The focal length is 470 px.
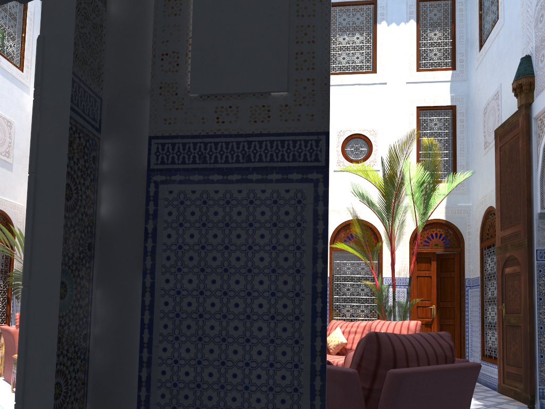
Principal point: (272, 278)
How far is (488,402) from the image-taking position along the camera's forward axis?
401 cm

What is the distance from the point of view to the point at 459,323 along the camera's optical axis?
18.2 feet

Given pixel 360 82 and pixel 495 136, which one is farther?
pixel 360 82

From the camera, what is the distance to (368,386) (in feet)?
5.78

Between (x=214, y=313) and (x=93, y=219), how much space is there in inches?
15.9

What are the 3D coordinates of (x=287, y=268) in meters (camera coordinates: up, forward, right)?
(0.02, 1.16, 0.04)

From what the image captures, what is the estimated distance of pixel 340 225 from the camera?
578 cm

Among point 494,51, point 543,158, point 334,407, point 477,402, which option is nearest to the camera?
point 334,407

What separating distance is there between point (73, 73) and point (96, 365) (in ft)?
2.36

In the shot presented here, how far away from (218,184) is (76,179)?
1.12 feet

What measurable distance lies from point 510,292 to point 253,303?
3.65m

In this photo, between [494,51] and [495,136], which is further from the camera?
[494,51]

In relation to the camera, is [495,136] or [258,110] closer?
[258,110]

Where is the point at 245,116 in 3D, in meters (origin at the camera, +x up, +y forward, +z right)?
(0.41, 1.20, -0.07)

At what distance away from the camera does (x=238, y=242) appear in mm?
1175

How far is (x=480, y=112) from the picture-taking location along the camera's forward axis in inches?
208

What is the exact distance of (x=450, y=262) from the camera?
5668 mm

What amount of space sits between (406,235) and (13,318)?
16.5 ft

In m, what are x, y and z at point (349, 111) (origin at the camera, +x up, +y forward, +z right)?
(2.10, 5.87, 0.97)

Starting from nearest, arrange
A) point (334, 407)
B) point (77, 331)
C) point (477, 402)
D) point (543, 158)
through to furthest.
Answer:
1. point (77, 331)
2. point (334, 407)
3. point (543, 158)
4. point (477, 402)

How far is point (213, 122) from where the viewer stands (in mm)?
1206

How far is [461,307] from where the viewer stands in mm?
5560

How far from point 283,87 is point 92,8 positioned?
1.73 ft
